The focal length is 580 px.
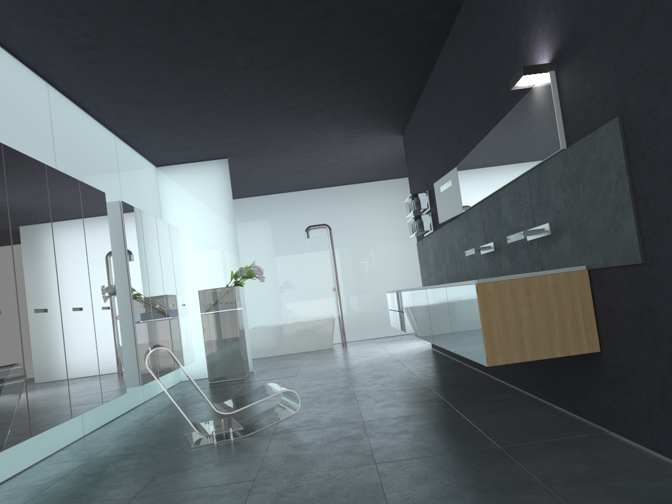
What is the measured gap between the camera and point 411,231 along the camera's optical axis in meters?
9.25

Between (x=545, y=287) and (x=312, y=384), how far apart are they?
14.6 feet

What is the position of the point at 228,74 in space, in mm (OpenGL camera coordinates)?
(-1239, 2183, -6677)

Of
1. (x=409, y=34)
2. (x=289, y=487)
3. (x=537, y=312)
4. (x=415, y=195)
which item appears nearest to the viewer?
(x=289, y=487)

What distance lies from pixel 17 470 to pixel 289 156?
7245mm

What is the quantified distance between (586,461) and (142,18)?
495 centimetres

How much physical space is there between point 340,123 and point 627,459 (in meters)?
6.95

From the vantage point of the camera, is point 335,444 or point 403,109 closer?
point 335,444

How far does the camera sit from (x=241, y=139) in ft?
30.4

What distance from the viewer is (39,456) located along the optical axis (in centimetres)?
510

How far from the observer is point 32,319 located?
4508 millimetres

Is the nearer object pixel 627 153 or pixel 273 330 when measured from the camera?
pixel 627 153

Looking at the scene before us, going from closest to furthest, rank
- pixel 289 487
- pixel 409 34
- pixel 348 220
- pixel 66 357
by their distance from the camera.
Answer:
pixel 289 487 < pixel 66 357 < pixel 409 34 < pixel 348 220

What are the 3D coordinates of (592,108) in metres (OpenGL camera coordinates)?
(1.52, 0.92, -3.43)

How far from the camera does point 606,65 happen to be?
3.22m

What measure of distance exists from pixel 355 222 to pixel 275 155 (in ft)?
13.1

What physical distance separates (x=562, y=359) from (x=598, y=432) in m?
0.70

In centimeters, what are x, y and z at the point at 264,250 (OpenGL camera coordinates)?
(-172, 35, -1402)

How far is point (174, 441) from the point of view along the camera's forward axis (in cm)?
519

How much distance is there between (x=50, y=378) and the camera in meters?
4.67

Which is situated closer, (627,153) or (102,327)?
(627,153)

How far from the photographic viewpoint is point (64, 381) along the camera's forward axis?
490 cm

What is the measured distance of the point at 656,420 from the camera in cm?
318
